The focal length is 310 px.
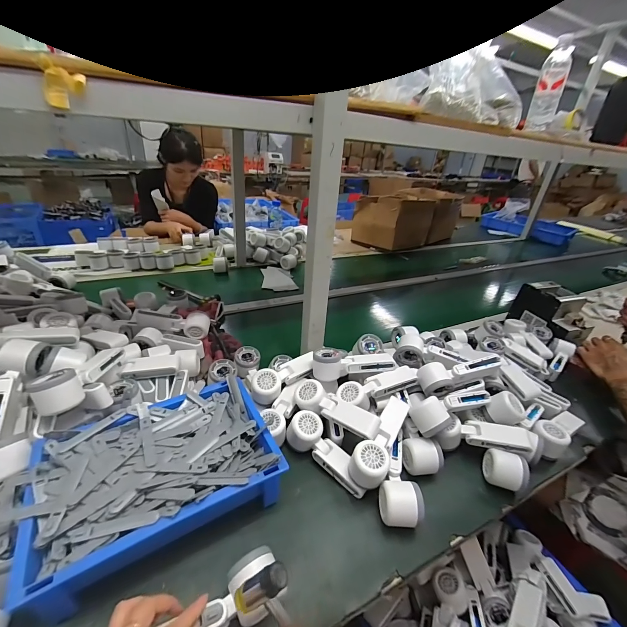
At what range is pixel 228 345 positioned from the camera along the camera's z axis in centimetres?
76.3

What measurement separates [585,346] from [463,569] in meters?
0.663

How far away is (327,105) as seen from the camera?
0.461m

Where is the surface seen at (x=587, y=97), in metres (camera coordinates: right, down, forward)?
(1.606, -1.268, 1.798)

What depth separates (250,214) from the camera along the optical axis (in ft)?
5.793

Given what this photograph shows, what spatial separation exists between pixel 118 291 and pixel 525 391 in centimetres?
108.8

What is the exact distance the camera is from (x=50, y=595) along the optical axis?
330 millimetres

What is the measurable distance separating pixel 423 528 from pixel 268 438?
26.9 centimetres

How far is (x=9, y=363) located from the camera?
1.672 feet

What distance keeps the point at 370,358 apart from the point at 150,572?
479 mm

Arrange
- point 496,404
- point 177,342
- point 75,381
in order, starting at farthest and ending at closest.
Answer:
point 177,342 → point 496,404 → point 75,381

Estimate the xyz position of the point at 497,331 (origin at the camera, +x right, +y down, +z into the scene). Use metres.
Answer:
(0.479, 0.048, 0.798)

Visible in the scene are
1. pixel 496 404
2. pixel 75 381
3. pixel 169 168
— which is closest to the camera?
pixel 75 381

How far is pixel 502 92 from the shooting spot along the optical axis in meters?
0.728

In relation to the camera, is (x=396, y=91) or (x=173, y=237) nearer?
(x=396, y=91)

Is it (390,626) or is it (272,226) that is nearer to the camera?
(390,626)

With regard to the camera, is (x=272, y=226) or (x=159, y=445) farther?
(x=272, y=226)

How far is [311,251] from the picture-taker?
58.1cm

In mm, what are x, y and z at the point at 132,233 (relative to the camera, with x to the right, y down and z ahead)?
(-1411, -622, 2394)

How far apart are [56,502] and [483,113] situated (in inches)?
40.20

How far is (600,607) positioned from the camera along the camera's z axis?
65.8cm

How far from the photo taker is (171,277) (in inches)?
43.76

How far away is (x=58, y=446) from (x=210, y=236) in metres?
1.210
